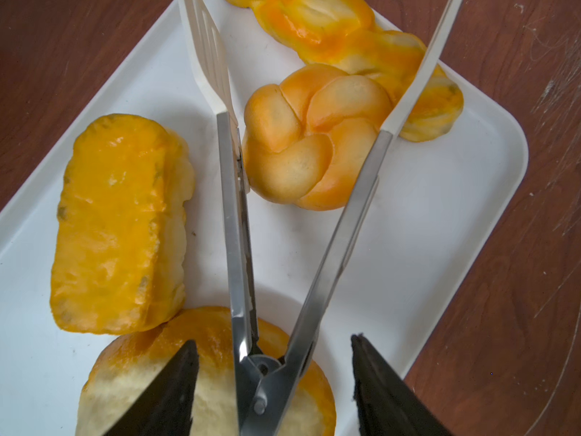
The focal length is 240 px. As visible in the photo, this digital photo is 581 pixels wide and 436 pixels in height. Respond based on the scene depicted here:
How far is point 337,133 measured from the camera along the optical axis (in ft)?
0.474

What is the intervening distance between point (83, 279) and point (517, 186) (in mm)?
276

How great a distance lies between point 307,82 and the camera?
0.147 meters

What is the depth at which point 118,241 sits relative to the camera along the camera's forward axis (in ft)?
0.385

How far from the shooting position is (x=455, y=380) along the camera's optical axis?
17.9 cm

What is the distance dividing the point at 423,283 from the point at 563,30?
0.213 metres

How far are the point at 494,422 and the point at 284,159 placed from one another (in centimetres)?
22.2

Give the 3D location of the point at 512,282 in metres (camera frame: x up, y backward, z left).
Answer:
(-0.043, -0.187, -0.159)

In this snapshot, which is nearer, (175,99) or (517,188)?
(175,99)

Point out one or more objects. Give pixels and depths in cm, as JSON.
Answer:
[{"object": "small loaf", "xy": [118, 222], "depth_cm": 11.8}, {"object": "braided stick", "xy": [355, 41], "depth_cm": 15.5}, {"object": "knot roll", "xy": [312, 139], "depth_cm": 14.4}]

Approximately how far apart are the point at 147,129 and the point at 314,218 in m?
0.112

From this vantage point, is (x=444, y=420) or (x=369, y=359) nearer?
(x=369, y=359)

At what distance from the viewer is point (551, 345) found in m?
0.187

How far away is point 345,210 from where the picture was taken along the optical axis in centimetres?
11.4

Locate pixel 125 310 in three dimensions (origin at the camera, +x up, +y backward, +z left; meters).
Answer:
(-0.041, -0.114, 0.080)

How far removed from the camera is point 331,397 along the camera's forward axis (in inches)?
5.35

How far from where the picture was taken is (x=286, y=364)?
104 mm

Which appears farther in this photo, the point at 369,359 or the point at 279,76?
the point at 279,76
